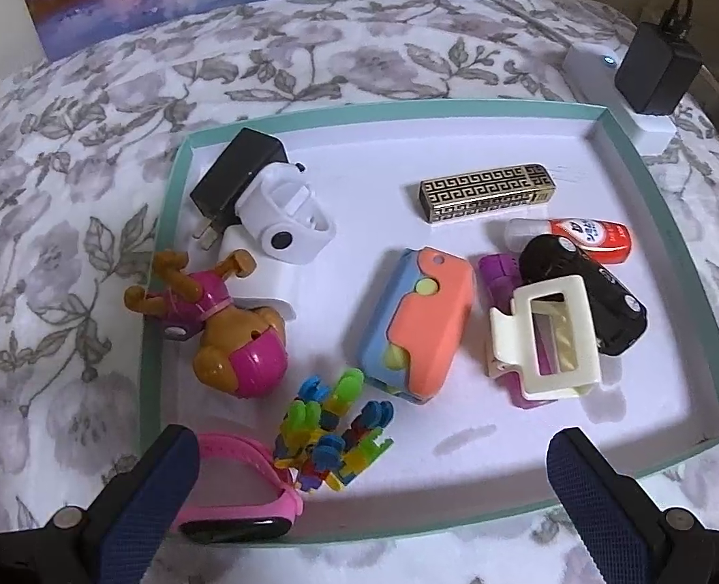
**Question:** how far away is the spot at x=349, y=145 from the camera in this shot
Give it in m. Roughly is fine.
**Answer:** Roughly 0.26 meters.

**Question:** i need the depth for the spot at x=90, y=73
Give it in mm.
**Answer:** 356 millimeters.

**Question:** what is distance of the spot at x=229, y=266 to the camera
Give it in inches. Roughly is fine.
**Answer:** Approximately 7 inches.

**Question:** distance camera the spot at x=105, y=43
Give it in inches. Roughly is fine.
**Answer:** Somewhere near 15 inches.

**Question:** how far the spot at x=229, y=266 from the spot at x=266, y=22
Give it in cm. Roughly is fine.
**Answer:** 32 centimeters or so.

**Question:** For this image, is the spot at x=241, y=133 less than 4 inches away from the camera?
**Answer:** No

